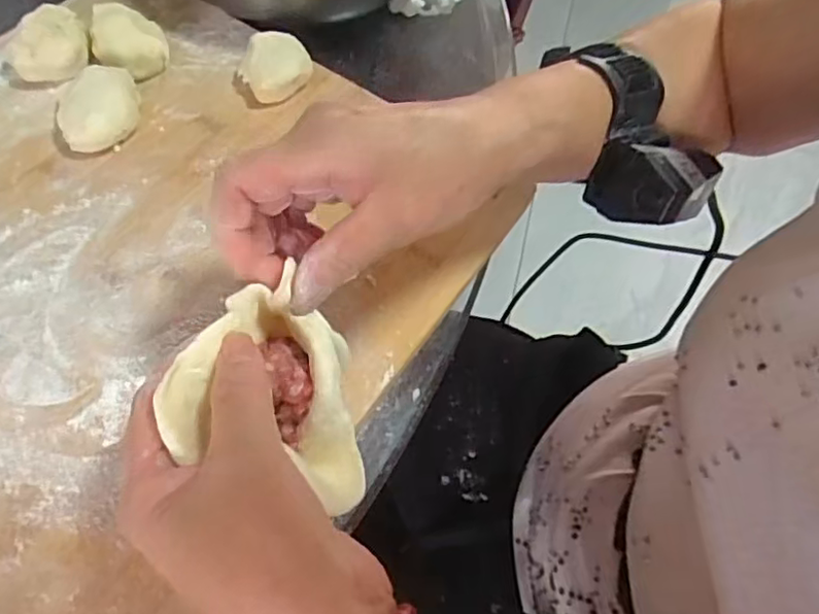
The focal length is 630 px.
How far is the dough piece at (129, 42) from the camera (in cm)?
40.8
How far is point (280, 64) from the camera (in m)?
0.393
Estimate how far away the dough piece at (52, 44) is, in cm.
39.7
